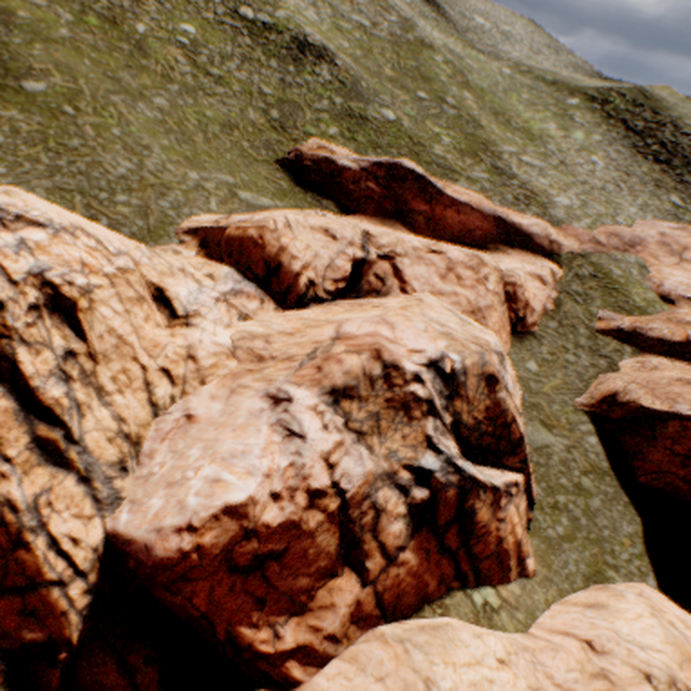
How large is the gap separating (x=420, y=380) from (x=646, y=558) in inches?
538

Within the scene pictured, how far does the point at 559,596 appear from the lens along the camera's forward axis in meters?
20.9

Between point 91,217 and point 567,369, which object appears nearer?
point 91,217

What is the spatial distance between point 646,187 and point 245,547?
51123 mm

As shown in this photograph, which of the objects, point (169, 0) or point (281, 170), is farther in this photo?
point (169, 0)

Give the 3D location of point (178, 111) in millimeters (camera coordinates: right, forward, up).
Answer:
(-9725, 34955, 13175)

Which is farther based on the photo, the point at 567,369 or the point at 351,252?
the point at 567,369

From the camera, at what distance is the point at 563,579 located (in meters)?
21.5

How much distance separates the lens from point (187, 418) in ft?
59.3

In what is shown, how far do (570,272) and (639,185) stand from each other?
20.6 meters

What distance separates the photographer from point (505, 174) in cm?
4441

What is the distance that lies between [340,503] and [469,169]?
109 ft

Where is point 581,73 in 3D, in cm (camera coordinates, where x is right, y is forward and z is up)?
(3223, 8765, 3667)

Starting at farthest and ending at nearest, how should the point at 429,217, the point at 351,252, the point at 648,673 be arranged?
the point at 429,217 → the point at 351,252 → the point at 648,673

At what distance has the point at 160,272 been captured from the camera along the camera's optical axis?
72.1ft

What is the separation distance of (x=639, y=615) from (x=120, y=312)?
65.2 feet

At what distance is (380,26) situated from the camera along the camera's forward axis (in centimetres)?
5541

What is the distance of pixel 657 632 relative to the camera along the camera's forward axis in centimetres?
1857

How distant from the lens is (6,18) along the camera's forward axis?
33.9m

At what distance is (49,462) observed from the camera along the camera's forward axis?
48.0 ft

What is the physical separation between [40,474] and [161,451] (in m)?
3.86

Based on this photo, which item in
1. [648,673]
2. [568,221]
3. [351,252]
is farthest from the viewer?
[568,221]

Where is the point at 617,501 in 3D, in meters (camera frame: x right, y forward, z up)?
(11.96, 25.46, -7.02)
